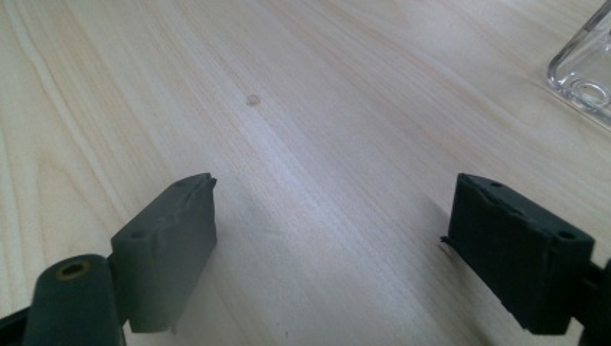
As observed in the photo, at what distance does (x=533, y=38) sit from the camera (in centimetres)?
15.1

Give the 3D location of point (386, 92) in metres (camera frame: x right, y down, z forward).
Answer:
(0.035, -0.034, 0.135)

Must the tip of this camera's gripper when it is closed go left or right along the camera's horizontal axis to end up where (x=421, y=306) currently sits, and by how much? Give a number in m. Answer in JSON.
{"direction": "right", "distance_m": 0.026}

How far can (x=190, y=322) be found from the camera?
0.092 m

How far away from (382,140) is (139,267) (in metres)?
0.094

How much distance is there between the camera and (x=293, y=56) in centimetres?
14.6

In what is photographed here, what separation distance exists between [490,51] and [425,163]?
75 millimetres

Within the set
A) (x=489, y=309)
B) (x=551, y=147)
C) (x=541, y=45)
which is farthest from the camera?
(x=541, y=45)

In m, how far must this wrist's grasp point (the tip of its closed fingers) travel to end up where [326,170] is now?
0.008

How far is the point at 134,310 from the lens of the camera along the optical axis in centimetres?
6.3

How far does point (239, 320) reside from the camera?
0.092m

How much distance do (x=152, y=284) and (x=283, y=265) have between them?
4.5 centimetres

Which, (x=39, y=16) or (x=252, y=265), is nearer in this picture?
(x=252, y=265)

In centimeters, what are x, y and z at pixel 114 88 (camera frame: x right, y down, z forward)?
(-8.4, -3.7, 13.8)

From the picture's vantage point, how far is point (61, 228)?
106 mm

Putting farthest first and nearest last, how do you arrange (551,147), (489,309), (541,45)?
(541,45)
(551,147)
(489,309)

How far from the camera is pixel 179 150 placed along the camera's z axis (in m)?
0.121

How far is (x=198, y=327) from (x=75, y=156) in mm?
83

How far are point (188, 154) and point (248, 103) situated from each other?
0.033 meters

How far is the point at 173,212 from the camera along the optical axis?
0.226 ft

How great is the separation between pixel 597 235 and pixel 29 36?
256 mm

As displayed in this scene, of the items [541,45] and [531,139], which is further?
[541,45]

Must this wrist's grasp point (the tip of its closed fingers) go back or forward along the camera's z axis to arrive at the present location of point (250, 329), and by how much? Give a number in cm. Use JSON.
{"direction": "back", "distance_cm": 2.1}

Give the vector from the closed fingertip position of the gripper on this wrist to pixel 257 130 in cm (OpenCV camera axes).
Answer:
(-2.8, -2.3, 1.3)

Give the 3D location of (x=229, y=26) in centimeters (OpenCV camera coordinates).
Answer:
(-3.8, -7.3, 15.7)

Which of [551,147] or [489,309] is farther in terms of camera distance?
[551,147]

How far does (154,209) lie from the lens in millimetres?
70
